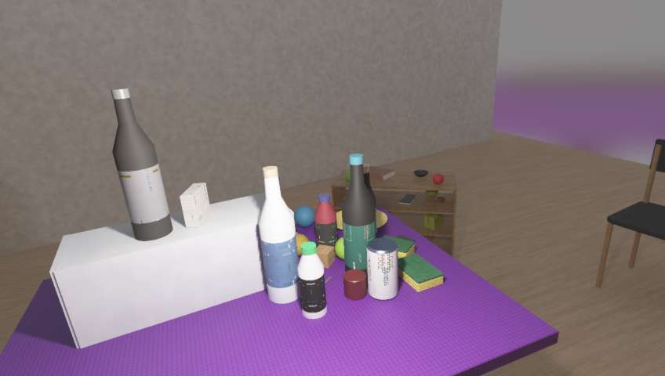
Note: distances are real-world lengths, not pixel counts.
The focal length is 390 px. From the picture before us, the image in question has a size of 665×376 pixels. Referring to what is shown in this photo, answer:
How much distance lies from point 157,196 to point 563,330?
6.976ft

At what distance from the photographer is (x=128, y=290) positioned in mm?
765

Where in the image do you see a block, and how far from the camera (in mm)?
(325, 254), 963 mm

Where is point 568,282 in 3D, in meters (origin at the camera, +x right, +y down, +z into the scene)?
(1.473, 0.589, 2.408)

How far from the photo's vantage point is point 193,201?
32.26 inches

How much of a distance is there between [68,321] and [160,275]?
0.18 meters

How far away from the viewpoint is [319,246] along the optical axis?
1002mm

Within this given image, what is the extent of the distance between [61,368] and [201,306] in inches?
10.25

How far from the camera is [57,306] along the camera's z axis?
2.926 ft

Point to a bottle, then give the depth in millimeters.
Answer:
(311,282), 766 millimeters

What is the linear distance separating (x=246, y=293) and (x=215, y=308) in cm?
7.5

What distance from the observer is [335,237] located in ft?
3.33

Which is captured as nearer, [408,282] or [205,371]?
[205,371]

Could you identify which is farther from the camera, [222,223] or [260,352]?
[222,223]

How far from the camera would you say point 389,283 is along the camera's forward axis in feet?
2.70

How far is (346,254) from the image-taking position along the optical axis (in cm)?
89.6

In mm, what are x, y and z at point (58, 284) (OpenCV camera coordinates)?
(-501, 177, 706)

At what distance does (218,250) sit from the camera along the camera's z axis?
82.7 centimetres

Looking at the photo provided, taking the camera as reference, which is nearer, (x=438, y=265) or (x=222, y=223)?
(x=222, y=223)
